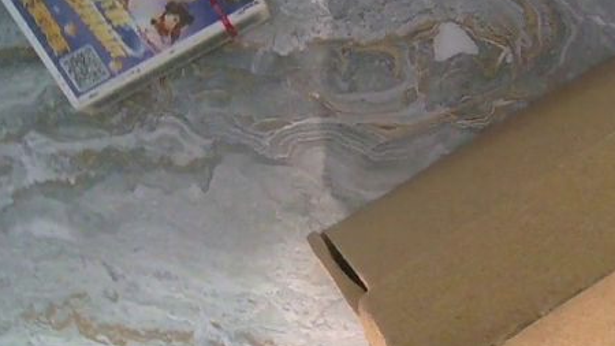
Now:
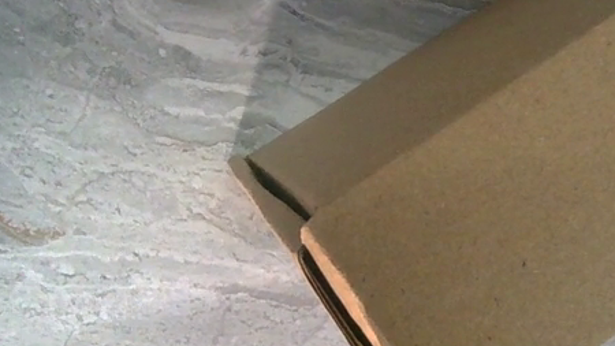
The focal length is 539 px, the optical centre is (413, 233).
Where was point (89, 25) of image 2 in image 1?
[318, 199]
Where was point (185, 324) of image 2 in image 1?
out of view
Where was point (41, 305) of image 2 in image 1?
out of view
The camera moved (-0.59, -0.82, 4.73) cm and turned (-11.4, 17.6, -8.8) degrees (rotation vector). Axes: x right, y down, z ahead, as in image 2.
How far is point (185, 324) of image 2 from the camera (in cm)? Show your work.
In image 1: out of view, so can't triangulate
Estimated depth ≈ 21.9 cm
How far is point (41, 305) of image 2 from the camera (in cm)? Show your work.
In image 1: out of view, so can't triangulate
Estimated depth ≈ 19.4 cm
